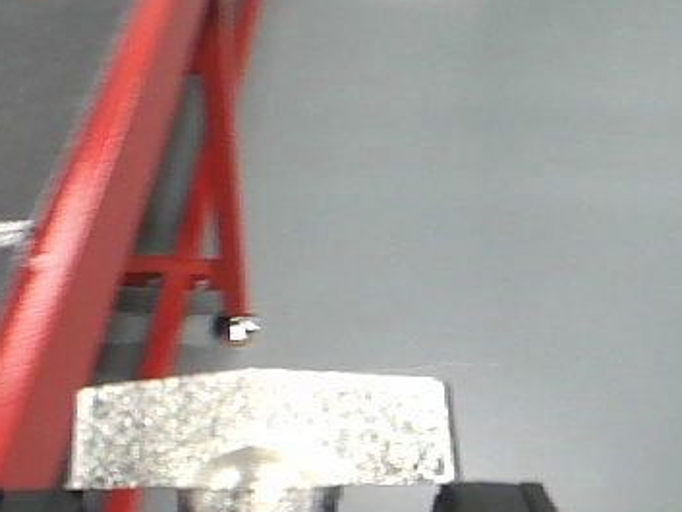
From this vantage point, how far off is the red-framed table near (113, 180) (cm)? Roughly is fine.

About 72 centimetres.

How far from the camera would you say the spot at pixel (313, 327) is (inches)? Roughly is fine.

The camera is 68 inches from the spot at pixel (313, 327).

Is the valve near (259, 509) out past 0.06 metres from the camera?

yes

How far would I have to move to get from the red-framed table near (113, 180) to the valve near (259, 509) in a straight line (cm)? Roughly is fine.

Estimated: 64 centimetres.

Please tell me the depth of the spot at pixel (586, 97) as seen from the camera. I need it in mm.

It's 2250 millimetres away.

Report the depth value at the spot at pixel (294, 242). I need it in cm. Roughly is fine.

That's 189 centimetres.

